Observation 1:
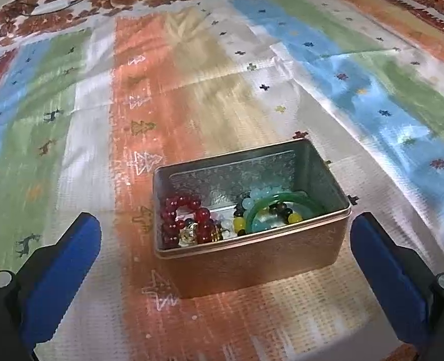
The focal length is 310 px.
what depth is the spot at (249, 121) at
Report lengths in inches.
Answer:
15.5
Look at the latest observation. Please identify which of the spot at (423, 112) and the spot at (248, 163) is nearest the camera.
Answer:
spot at (248, 163)
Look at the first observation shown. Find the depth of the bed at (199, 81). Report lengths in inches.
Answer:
18.4
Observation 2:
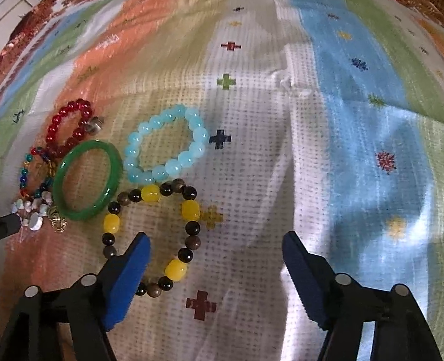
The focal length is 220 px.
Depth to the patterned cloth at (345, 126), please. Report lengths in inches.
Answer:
6.1
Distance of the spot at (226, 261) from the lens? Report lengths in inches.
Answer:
5.1
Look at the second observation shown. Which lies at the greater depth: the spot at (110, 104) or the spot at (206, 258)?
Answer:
spot at (110, 104)
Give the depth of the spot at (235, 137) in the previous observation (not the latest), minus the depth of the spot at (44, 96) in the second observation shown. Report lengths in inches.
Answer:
5.8
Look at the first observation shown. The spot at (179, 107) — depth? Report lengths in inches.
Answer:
16.7
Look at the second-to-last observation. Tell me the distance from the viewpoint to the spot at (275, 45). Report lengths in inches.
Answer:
20.6
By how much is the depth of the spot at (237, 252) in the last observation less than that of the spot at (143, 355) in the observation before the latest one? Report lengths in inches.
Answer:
3.0
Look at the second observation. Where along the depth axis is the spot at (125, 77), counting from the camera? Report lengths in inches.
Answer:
8.1
